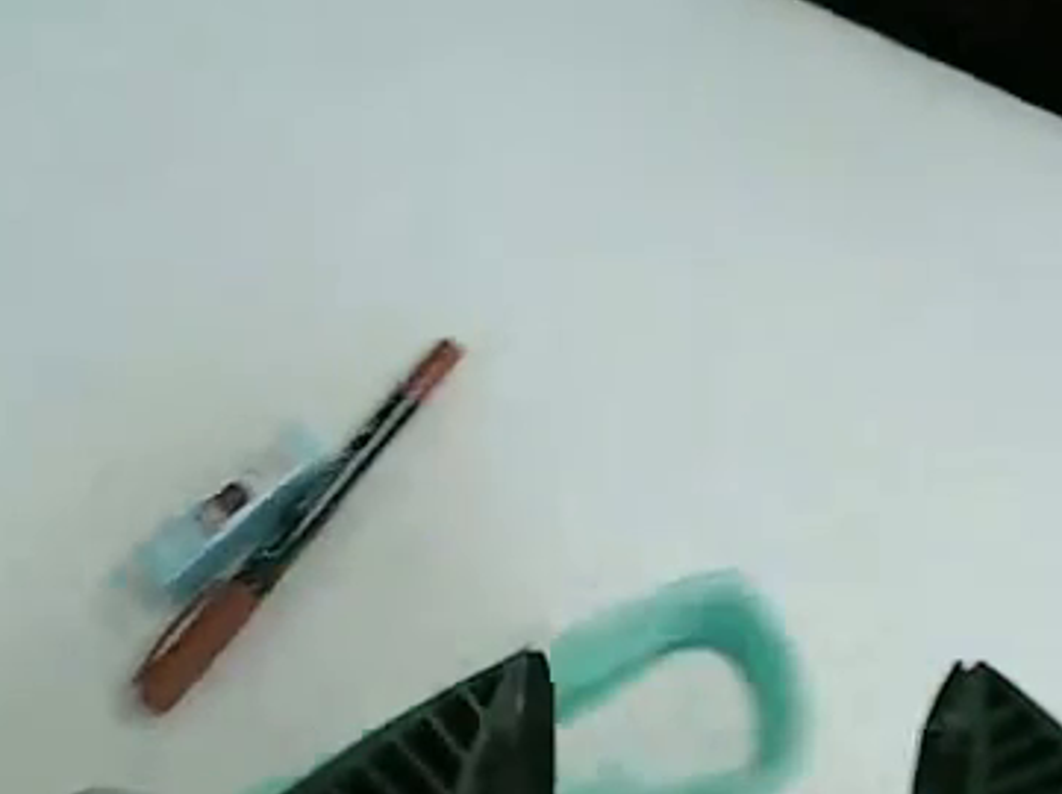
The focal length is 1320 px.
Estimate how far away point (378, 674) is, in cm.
38.3
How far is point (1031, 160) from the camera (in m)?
0.478
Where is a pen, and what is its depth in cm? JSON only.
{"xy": [222, 610], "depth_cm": 38.1}
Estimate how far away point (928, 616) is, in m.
0.394
